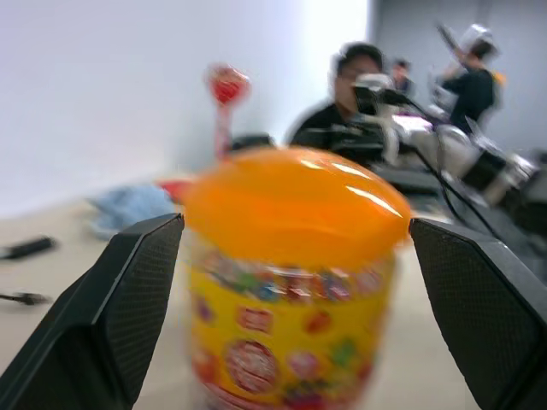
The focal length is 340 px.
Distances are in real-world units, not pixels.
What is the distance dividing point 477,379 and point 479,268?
23mm

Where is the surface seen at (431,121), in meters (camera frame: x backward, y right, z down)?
(-0.406, 0.190, -0.102)

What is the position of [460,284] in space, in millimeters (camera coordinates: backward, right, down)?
(-75, 42, 17)

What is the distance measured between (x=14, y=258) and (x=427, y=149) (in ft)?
1.749

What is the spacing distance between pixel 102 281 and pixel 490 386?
7.7cm

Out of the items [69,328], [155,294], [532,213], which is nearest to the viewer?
[69,328]

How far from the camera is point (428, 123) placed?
1.329 feet

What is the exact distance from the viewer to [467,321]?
2.84 inches

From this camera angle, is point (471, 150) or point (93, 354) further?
point (471, 150)

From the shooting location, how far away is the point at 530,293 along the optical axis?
0.061 metres

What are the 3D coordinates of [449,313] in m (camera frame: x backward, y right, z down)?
(-0.079, 0.042, 0.025)

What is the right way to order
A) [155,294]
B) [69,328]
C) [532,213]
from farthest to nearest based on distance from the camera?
[532,213] → [155,294] → [69,328]

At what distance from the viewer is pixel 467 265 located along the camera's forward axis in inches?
2.89

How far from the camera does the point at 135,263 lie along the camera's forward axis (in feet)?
0.222

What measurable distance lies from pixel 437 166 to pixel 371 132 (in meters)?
0.087

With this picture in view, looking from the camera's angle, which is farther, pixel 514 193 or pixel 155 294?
pixel 514 193

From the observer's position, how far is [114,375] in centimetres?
6.2

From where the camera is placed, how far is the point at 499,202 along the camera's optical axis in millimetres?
381

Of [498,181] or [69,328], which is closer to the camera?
[69,328]

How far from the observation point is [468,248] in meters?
0.075

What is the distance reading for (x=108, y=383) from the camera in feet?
0.208
